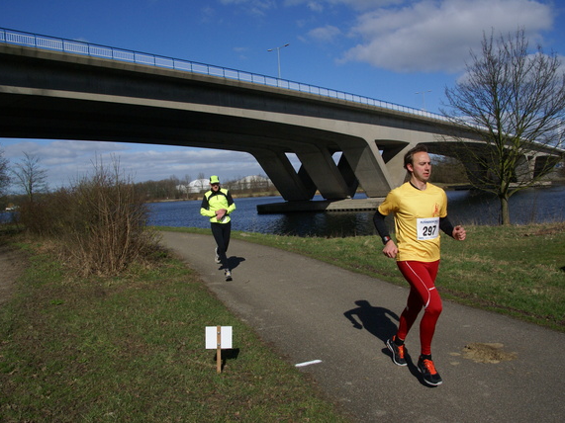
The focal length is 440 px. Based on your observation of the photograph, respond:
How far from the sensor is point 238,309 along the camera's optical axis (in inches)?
261

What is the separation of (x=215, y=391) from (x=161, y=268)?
20.9ft

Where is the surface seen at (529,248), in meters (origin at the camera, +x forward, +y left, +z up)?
(12.52, -6.94, -1.04)

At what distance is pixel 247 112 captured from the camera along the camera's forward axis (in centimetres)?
3199

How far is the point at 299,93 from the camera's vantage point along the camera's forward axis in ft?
112

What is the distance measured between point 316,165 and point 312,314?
141 feet

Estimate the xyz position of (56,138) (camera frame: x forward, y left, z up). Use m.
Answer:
(35.28, 18.23, 5.87)

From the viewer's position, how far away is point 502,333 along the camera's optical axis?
5.13 metres

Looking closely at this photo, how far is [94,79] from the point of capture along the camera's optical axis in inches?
939

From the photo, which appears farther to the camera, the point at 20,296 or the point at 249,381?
the point at 20,296

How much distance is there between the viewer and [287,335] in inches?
212

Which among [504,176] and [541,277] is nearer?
[541,277]

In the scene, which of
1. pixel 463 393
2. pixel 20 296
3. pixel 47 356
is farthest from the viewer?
pixel 20 296

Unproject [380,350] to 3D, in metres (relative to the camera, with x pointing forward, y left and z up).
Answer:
(4.78, -1.06, -1.50)

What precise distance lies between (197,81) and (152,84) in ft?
9.17

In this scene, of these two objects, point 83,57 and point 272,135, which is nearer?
point 83,57

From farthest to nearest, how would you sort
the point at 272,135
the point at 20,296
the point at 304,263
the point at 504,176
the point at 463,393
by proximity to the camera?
the point at 272,135 > the point at 504,176 > the point at 304,263 > the point at 20,296 > the point at 463,393

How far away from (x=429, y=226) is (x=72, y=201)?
378 inches

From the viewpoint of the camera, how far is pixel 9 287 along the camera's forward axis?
28.7 feet

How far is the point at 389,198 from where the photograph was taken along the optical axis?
14.2ft

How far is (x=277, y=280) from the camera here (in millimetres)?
8734

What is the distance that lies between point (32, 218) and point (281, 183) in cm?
3751

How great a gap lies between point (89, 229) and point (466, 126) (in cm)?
1870
